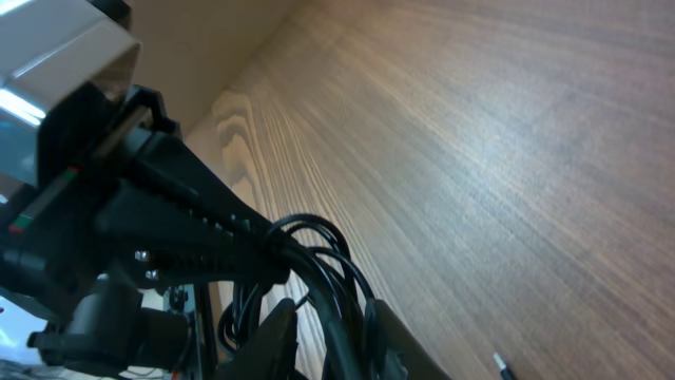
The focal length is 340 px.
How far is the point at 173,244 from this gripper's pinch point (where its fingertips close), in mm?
73

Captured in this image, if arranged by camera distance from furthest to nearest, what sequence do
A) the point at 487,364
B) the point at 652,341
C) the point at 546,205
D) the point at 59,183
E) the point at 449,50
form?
the point at 449,50 → the point at 546,205 → the point at 487,364 → the point at 652,341 → the point at 59,183

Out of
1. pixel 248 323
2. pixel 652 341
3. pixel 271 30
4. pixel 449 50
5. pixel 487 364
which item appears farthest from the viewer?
pixel 271 30

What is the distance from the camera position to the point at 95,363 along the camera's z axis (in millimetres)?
306

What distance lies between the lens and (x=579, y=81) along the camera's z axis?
278 mm

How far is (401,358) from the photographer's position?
0.202ft

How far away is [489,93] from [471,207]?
11.9 centimetres

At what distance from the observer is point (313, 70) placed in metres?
0.57

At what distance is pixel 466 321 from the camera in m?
0.25

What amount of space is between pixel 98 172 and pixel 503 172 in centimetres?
27.8

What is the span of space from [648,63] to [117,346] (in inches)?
20.14

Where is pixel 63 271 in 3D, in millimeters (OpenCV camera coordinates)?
(-95, 29, 119)

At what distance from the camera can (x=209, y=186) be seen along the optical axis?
0.484 ft

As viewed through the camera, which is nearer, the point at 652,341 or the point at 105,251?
the point at 105,251

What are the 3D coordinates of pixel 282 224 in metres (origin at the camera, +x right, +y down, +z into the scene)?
(-0.024, 0.016, 0.160)

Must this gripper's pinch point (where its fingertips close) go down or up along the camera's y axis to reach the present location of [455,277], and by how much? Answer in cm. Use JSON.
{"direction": "down", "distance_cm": 3.5}

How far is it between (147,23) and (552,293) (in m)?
0.80

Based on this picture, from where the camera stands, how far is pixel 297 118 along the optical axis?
0.53m

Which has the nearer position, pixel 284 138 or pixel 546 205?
pixel 546 205

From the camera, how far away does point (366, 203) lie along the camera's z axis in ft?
1.20

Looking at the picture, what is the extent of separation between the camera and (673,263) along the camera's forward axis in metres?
0.20

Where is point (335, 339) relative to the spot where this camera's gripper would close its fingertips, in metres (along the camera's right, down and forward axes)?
(0.001, 0.017, 0.022)

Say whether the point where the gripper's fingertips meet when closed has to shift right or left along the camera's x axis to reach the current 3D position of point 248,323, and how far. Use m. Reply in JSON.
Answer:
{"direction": "left", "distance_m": 0.040}

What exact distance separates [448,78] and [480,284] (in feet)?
0.73

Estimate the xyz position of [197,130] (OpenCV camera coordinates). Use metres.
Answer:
(-0.315, -0.136, 0.788)

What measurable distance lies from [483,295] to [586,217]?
8.8cm
